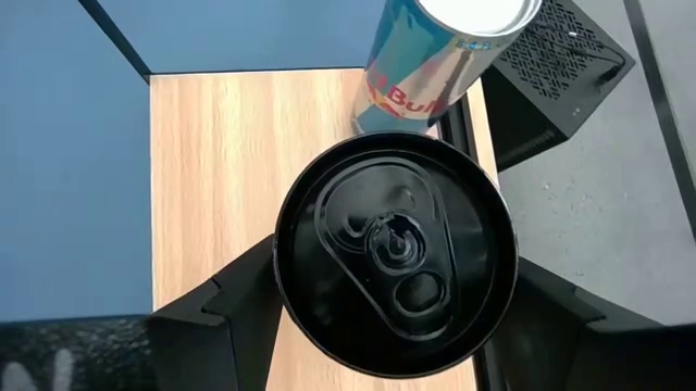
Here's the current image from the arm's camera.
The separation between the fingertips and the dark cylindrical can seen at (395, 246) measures 0.02 m.
